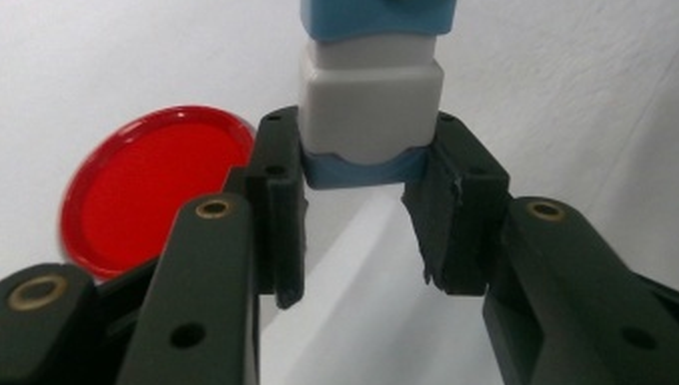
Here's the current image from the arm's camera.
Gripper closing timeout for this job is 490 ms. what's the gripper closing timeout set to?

490 ms

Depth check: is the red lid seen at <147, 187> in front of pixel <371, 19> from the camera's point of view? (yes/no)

no

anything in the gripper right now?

Yes, a blue and white plastic-looking object is between the two fingers.

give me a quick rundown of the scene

Two dark gripper fingers reach into the view with a blue and white object between them. A round red dish or lid sits on the left, on a plain whitish surface. There's some shading and a lighter streak across the surface.

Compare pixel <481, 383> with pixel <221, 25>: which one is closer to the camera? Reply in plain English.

From the camera's viewpoint, the closer of pixel <481, 383> and pixel <221, 25> is pixel <481, 383>.

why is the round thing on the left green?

It isn't green, the round thing on the left is red.

